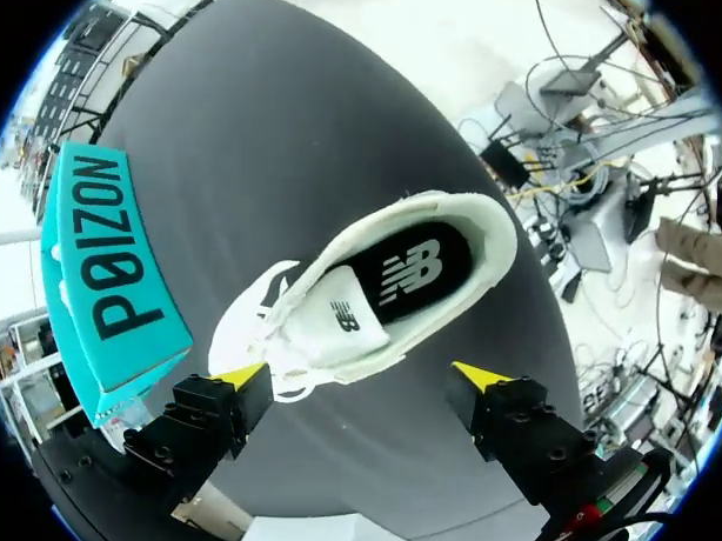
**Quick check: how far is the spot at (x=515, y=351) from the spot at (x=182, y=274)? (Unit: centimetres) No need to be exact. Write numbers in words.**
forty centimetres

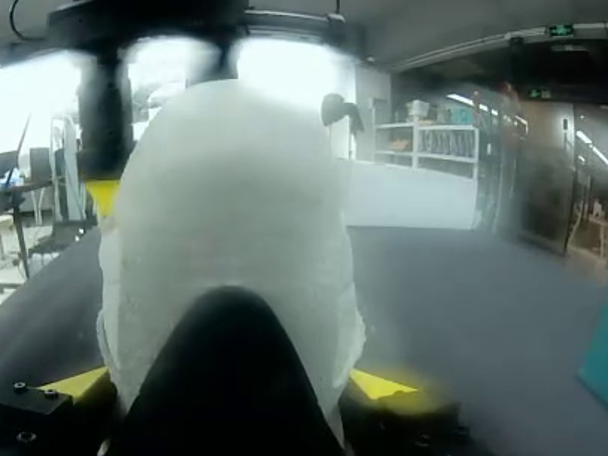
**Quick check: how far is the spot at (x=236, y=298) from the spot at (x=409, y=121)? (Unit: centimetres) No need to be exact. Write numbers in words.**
four hundred seventy-three centimetres

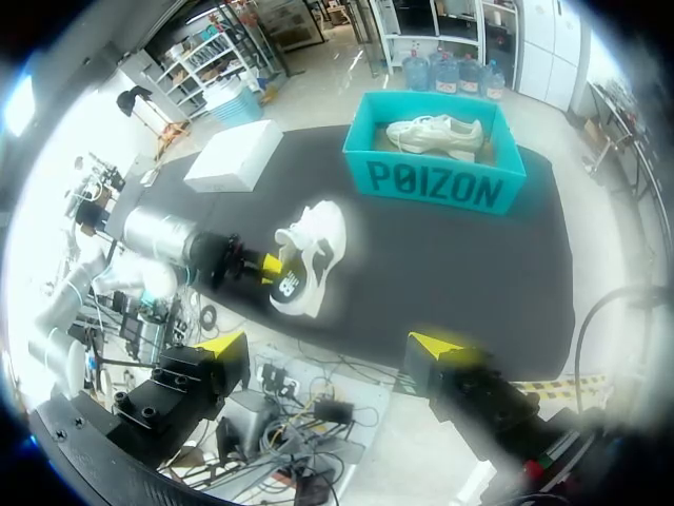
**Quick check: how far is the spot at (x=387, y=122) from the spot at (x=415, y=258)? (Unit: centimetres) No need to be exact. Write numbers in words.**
forty-six centimetres

